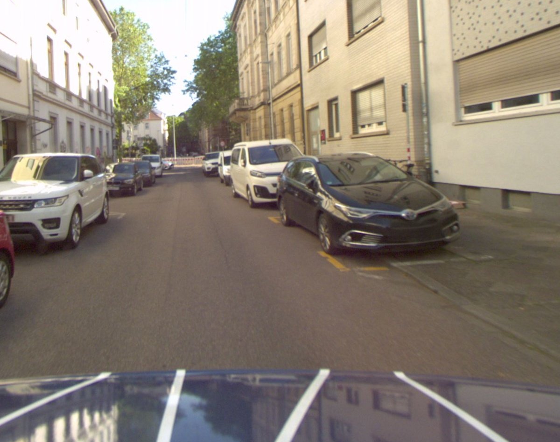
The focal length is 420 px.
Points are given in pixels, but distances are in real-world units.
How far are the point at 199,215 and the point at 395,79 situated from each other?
636cm

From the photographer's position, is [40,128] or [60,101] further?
[60,101]

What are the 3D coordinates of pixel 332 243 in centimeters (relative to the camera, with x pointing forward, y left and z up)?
(633, -64, -28)

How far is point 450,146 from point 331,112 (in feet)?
23.7

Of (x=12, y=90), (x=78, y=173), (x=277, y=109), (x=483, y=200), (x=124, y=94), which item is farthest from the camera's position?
(x=124, y=94)

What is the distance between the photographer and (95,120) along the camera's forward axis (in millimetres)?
25809

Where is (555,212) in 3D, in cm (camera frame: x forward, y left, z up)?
(809, -423, 24)

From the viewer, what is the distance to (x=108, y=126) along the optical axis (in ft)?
100

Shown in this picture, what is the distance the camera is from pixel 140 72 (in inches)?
1608

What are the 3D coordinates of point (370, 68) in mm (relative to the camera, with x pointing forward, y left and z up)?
(13081, -2541, 4580)

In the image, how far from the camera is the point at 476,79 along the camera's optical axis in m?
9.42

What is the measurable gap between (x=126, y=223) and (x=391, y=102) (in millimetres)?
7732

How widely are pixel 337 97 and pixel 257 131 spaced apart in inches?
647

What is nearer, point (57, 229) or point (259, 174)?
point (57, 229)

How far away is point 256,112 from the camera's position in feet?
103

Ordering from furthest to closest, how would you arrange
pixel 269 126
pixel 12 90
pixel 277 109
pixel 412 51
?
pixel 269 126
pixel 277 109
pixel 12 90
pixel 412 51

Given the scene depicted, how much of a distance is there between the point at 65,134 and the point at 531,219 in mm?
18646

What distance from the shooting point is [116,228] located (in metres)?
9.79

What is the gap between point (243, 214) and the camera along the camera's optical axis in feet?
39.2

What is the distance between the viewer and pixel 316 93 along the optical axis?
1800cm

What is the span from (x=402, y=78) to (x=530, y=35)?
3.66 meters

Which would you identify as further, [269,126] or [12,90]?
[269,126]

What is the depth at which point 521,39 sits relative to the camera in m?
8.06
